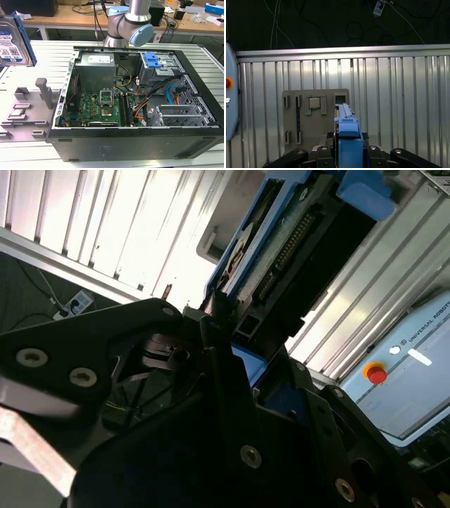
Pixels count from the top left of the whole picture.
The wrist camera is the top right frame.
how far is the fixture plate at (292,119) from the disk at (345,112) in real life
29.7 cm
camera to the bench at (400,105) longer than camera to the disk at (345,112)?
Yes
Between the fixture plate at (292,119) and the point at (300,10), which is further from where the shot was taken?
The point at (300,10)
